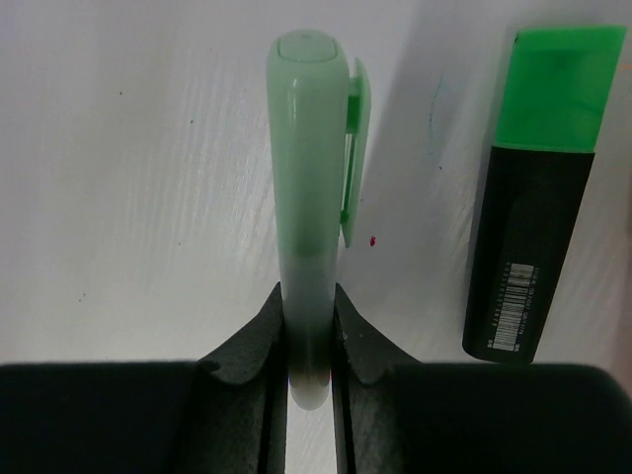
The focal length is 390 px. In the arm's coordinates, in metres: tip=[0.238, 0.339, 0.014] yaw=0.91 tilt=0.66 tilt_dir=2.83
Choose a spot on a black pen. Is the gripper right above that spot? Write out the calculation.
Black pen: at (533, 238)
Where the gripper would land: (312, 286)
Error right in the picture: about 0.073 m
Error up in the picture: about 0.027 m
Picture right, in the arm's axes = (cos(yaw), sin(yaw)) = (cos(0.91), sin(0.91)) = (0.614, 0.790)
Picture up, in the arm's axes = (-sin(yaw), cos(yaw)) = (-0.790, 0.614)
Move = error right * picture right + error up * picture up = 0.073 * (0.614, 0.790) + 0.027 * (-0.790, 0.614) = (0.023, 0.074) m
Target = tip + move = (0.238, 0.339) + (0.023, 0.074) = (0.261, 0.413) m
Distance to move = sqrt(0.023^2 + 0.074^2) = 0.077 m
Lined up (within 0.02 m)? 0.077 >= 0.02, so no
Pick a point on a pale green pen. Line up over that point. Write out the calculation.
Pale green pen: at (308, 148)
Where the gripper would land: (312, 286)
Error right in the picture: about 0.017 m
Error up in the picture: about 0.055 m
Picture right, in the arm's axes = (cos(yaw), sin(yaw)) = (cos(0.91), sin(0.91)) = (0.614, 0.790)
Picture up, in the arm's axes = (-sin(yaw), cos(yaw)) = (-0.790, 0.614)
Move = error right * picture right + error up * picture up = 0.017 * (0.614, 0.790) + 0.055 * (-0.790, 0.614) = (-0.033, 0.047) m
Target = tip + move = (0.238, 0.339) + (-0.033, 0.047) = (0.205, 0.386) m
Distance to move = sqrt((-0.033)^2 + 0.047^2) = 0.057 m
Already lined up (within 0.02 m)? 0.057 >= 0.02, so no
